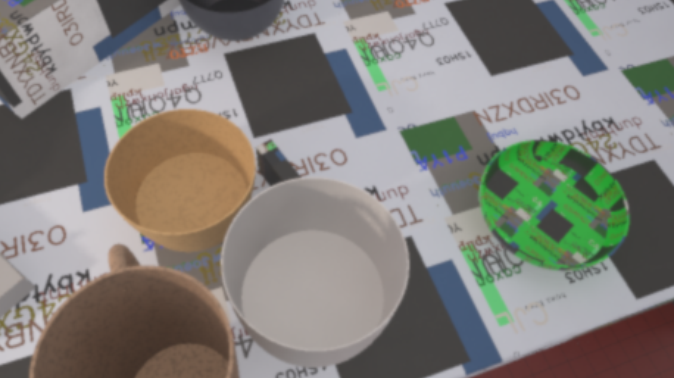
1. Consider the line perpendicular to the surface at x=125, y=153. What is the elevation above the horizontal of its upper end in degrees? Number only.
8
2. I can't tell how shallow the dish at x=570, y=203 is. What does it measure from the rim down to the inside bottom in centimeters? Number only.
1.8
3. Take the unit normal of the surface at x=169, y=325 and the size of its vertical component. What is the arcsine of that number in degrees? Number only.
4
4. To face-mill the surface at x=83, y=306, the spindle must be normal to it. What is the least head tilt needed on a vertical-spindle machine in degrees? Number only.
87
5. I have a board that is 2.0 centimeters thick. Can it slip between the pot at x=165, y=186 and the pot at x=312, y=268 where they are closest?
nope
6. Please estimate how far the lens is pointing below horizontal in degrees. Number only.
59
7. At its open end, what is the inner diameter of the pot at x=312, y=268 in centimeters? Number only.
12.1
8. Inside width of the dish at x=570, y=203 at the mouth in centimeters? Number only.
11.9
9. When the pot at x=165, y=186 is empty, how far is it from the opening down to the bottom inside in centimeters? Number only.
4.8
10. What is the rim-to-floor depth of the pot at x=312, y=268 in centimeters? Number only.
7.3
